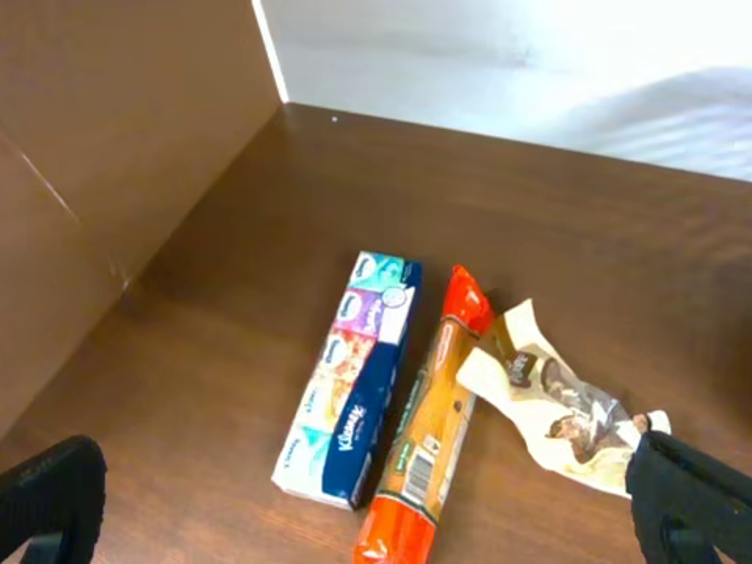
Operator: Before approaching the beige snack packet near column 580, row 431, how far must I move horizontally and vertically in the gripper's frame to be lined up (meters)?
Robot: Right: 0.177 m, down: 0.252 m
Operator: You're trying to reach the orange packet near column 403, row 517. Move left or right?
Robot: Right
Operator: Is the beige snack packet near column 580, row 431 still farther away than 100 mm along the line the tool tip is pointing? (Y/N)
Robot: Y
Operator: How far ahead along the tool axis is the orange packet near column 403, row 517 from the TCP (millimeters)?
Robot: 214 mm
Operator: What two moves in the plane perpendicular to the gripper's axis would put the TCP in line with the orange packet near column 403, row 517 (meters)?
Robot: Right: 0.015 m, down: 0.280 m
